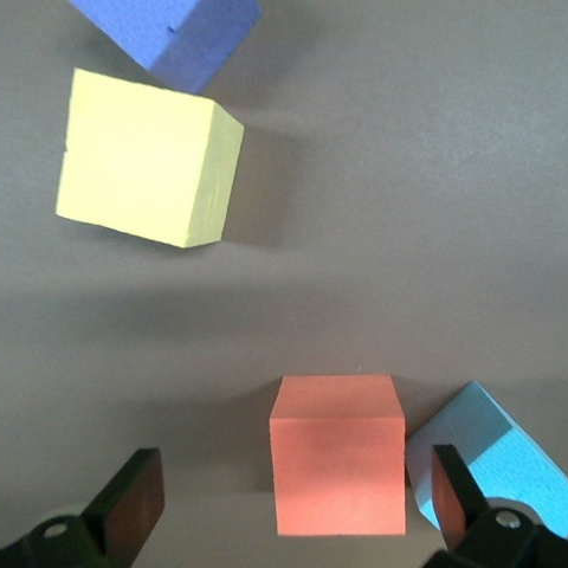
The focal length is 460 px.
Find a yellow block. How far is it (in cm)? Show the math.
Position in the image: (149, 157)
Endpoints: (129, 233), (162, 89)
Size in pixels = √((162 − 129)² + (233 − 89)²) = 148 px
Actual size ≈ 6.2 cm
Depth = focal length × actual size / size in pixels = 460 × 6.2 / 148 = 19.3 cm
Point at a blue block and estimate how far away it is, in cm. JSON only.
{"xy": [503, 465], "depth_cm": 20.5}
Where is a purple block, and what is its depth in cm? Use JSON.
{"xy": [166, 33], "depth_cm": 18.5}
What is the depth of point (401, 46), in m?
0.239
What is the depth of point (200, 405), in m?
0.269
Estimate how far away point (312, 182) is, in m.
0.250
